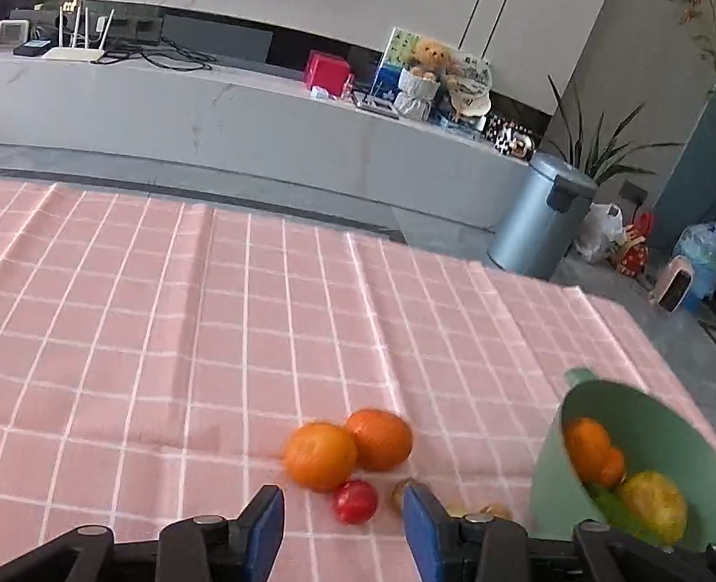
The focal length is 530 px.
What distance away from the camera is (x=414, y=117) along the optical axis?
5.934 ft

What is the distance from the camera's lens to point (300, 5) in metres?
1.640

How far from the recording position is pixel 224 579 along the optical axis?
8.9 cm

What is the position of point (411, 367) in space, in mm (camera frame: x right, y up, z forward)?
(45, -64, 445)

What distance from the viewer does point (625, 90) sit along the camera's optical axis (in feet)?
6.439

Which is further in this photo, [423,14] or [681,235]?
[681,235]

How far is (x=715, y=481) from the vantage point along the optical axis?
1.120 feet

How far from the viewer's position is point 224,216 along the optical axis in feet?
1.854

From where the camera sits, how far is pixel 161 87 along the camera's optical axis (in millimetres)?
1491

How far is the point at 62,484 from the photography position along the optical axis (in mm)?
252

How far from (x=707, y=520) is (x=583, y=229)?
6.336 feet

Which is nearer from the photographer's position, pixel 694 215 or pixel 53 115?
pixel 53 115

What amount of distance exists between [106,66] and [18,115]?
0.349 metres

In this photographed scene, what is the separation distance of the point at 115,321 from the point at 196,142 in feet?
4.525

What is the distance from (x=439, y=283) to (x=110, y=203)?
14.62 inches

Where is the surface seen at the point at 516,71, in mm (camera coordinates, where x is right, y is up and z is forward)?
(607, 865, 1873)

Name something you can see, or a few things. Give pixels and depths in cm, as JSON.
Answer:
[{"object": "green bowl", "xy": [692, 435], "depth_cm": 36.7}, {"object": "grey bin", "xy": [540, 216], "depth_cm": 159.9}, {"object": "long counter", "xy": [201, 107], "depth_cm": 155.5}, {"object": "red tomato", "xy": [354, 501], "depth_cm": 28.9}]
